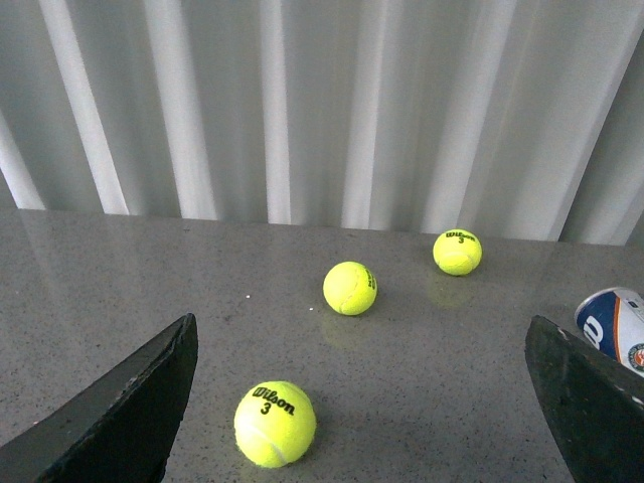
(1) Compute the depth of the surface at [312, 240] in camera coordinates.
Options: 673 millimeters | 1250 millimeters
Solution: 673 millimeters
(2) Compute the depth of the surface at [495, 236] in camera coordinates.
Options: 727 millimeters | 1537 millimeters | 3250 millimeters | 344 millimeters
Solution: 727 millimeters
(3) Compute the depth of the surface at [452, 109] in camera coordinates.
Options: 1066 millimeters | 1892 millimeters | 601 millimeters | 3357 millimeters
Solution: 601 millimeters
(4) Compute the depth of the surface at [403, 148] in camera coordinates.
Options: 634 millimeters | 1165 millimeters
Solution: 634 millimeters
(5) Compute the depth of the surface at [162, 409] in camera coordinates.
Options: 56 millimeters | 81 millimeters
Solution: 81 millimeters
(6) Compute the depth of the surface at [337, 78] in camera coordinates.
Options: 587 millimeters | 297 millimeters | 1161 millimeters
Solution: 587 millimeters
